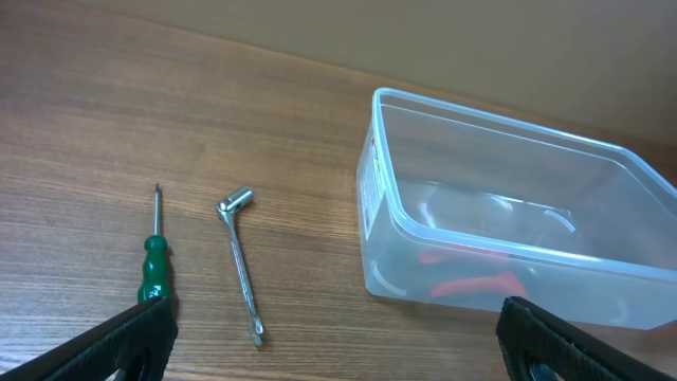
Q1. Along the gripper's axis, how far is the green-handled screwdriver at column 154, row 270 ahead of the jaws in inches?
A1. 4.5 in.

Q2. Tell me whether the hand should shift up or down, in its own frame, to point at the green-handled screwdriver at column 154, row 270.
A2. Down.

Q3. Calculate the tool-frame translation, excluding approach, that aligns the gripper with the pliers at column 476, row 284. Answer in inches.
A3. Right by 4.1 in, down by 4.1 in.

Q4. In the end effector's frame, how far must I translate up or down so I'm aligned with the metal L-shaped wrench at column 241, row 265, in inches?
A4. Down by 3.8 in.

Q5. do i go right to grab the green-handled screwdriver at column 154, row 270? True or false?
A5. False.

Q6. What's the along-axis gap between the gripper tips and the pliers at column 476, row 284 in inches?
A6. 5.1 in.

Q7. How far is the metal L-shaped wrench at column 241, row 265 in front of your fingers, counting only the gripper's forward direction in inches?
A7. 5.6 in.

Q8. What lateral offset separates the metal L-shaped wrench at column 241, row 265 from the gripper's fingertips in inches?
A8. Left by 3.0 in.

